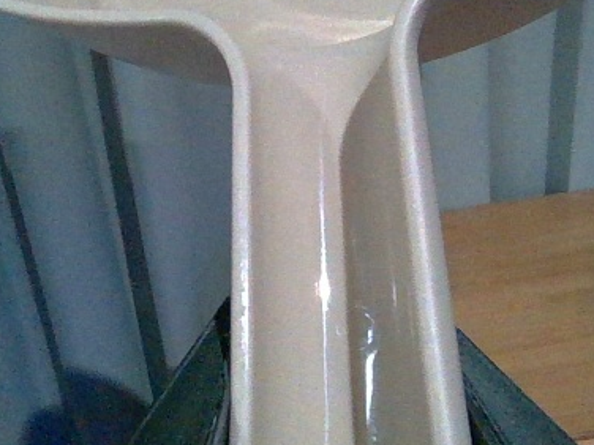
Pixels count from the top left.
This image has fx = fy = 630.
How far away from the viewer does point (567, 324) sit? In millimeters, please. 578 mm from the camera.
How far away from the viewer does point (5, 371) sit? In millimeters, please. 812 mm from the camera.
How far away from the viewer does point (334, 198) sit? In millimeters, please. 101 mm from the camera.
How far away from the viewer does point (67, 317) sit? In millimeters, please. 776 mm from the camera.
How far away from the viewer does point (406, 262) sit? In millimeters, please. 80 mm from the camera.
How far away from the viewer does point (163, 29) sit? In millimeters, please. 99 mm from the camera.
